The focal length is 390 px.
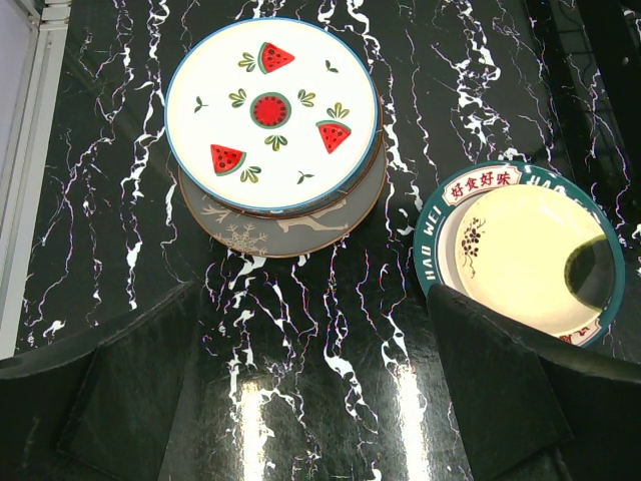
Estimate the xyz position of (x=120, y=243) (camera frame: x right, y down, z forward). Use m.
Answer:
(-0.213, -0.001, 0.410)

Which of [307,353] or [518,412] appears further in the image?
[307,353]

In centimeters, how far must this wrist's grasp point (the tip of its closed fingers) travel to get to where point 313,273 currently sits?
24.7

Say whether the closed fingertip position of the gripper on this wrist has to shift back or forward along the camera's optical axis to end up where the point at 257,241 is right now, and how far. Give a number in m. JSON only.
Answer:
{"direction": "forward", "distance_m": 0.231}

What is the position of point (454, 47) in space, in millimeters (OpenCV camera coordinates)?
(163, -243, 478)

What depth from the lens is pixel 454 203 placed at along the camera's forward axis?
15.75 inches

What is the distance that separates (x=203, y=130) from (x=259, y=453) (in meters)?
0.31

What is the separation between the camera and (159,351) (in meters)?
0.11

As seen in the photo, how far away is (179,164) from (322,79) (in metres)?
0.17

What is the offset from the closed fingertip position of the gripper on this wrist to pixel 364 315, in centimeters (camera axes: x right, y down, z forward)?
(4.3, 5.0, 23.3)

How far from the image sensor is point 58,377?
0.07 metres

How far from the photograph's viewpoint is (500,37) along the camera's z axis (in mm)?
481

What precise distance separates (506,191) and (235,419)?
34.2cm

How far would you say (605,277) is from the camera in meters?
0.37

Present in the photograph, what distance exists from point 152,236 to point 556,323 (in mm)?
407

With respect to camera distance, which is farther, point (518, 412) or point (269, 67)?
point (269, 67)

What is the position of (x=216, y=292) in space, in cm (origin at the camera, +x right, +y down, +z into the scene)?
(-10.6, 4.8, 39.2)

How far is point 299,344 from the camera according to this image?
0.38 metres

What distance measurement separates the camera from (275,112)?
39.0cm

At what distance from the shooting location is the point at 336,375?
14.42 inches

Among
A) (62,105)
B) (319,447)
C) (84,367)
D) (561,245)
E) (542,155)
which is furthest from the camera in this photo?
(62,105)

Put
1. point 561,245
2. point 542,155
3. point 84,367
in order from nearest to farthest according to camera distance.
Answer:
point 84,367
point 561,245
point 542,155

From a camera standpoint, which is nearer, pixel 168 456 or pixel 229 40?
pixel 168 456

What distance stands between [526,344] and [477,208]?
327 millimetres

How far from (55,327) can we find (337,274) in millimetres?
286

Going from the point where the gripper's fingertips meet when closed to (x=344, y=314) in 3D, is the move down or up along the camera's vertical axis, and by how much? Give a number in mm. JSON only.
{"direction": "down", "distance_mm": 49}

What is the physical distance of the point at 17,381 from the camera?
0.06m
